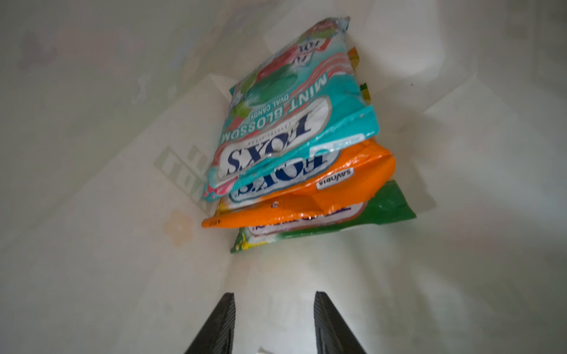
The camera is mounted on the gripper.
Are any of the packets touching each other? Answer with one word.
Yes

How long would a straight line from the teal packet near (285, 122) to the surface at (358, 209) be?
roughly 3.2 inches

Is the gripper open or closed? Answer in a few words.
It is open.

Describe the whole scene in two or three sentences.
Several shiny candy packets, including teal, orange and green ones, lie in a stack on a pale, smooth surface that looks like the inside of a bin. Two dark gripper fingers show at the bottom edge of the view, with nothing held between them.

